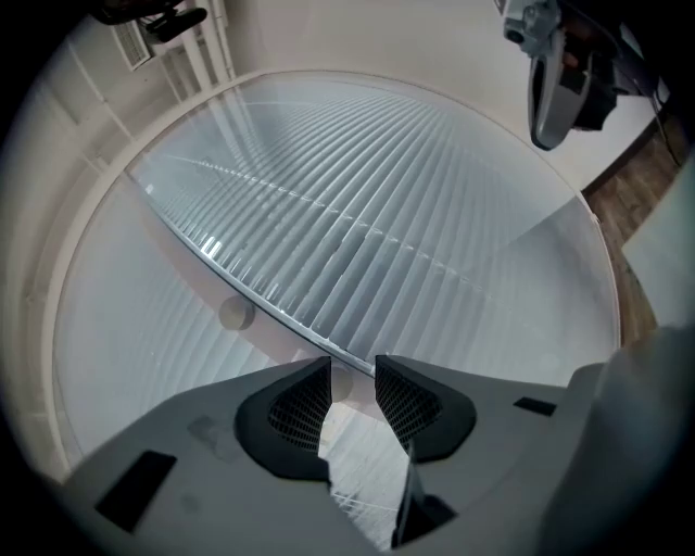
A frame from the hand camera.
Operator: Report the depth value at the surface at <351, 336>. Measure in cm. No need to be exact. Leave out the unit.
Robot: 17
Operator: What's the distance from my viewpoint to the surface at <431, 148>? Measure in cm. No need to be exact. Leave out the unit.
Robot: 29
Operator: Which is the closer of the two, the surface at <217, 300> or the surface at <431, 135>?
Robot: surface at <217, 300>
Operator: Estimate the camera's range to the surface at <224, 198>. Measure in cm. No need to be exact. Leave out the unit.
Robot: 23
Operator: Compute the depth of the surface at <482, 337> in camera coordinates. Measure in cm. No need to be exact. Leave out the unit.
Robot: 17
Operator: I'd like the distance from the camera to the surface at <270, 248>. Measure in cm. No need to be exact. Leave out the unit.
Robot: 21
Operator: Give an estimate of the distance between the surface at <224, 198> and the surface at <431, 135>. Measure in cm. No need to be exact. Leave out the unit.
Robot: 49
